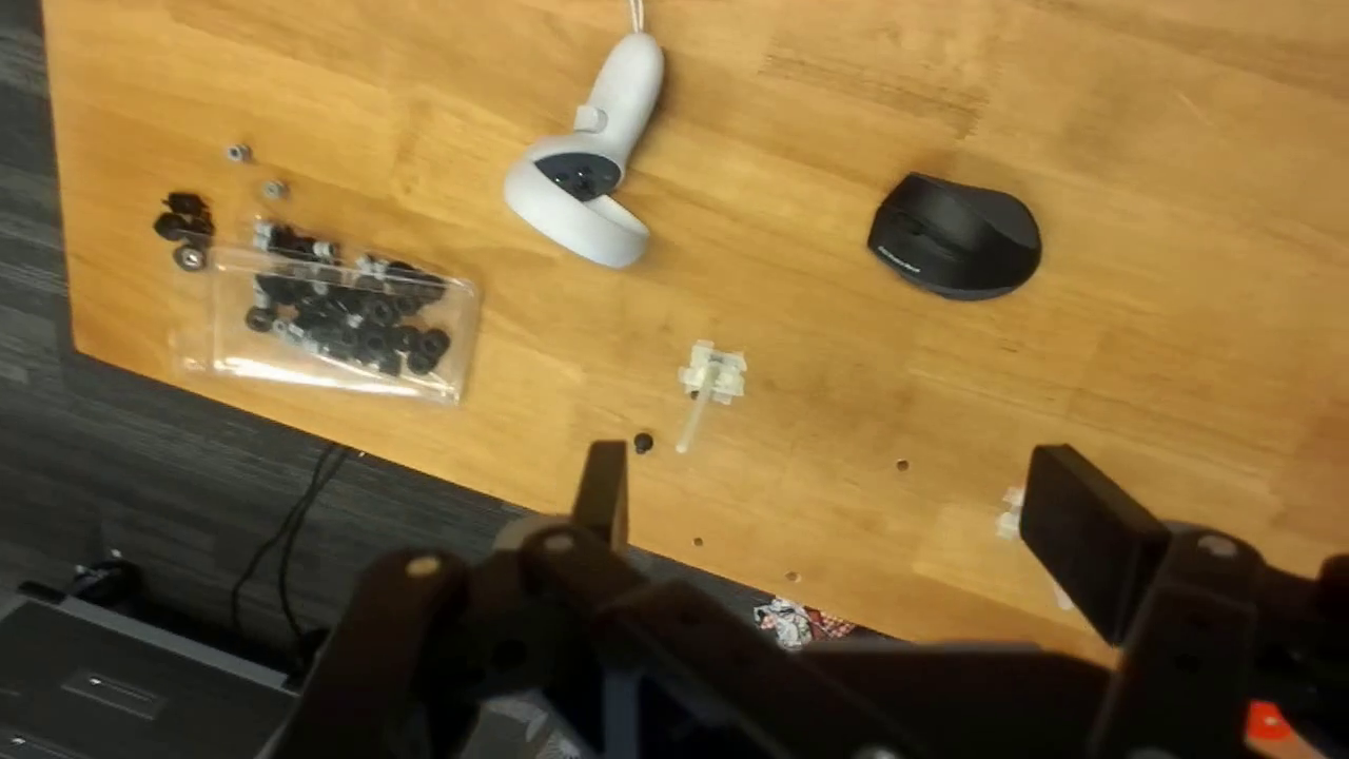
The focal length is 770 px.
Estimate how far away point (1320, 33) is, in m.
0.41
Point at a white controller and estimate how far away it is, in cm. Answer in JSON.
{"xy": [564, 177], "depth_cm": 48.3}
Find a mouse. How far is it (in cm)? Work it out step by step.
Pixel: (953, 238)
Opposite edges: (873, 222), (1040, 260)
Size in the image = √((1040 − 873)² + (260 − 222)²) = 171 px
Actual size ≈ 10.3 cm
Depth = focal length × actual size / size in the image = 770 × 10.3 / 171 = 46.4 cm
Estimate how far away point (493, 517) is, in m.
1.66
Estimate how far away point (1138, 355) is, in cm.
50.2
